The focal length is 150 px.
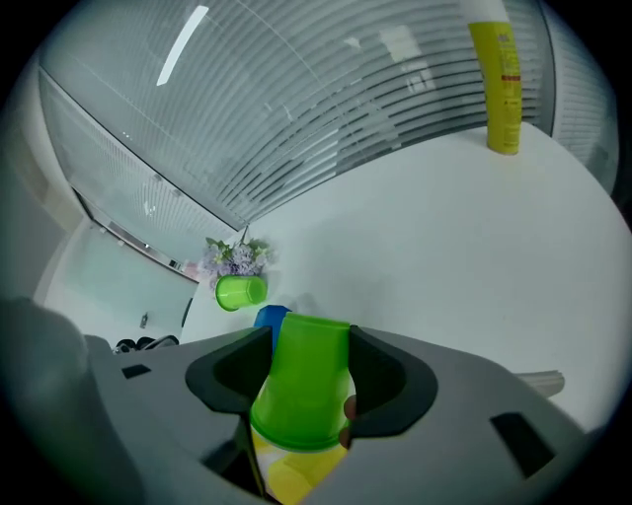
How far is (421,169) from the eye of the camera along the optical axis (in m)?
0.192

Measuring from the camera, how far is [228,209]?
0.497m

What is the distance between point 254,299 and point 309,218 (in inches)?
7.37

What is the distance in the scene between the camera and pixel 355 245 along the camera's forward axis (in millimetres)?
202

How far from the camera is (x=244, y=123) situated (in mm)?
251

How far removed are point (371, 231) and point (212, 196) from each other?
20.80 inches

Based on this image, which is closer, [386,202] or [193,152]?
[386,202]

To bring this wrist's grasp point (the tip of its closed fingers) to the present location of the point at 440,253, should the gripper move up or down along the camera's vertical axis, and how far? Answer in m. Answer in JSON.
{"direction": "up", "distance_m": 0.052}

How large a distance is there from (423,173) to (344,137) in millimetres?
178

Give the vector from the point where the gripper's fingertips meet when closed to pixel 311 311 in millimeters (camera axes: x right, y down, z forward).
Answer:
(3, 24, 83)

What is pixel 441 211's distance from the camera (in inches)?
5.71

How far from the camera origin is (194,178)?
0.378 m

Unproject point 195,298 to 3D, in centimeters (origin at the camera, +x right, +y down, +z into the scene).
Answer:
(-54.2, 20.8, 55.8)

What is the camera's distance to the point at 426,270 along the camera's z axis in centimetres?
13.1

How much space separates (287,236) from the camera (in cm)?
31.8

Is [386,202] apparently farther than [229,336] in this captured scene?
Yes

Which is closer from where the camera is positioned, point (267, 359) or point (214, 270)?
point (267, 359)

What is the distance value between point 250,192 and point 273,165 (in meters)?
0.131

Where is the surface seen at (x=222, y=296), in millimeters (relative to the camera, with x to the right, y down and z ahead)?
(-164, 78, 238)

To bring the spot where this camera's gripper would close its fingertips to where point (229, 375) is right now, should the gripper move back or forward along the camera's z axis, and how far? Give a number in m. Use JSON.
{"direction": "back", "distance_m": 0.056}

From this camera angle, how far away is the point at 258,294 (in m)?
0.242

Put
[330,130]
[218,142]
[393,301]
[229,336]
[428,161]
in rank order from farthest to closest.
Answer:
[218,142] → [330,130] → [428,161] → [393,301] → [229,336]

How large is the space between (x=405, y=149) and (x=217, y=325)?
58.7 cm

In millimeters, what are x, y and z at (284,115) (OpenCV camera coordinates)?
(-60, -279, 238)

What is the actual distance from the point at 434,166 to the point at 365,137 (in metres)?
0.152

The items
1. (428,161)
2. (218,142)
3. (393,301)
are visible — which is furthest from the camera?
(218,142)

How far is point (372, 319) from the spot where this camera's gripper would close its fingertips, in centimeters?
7.7
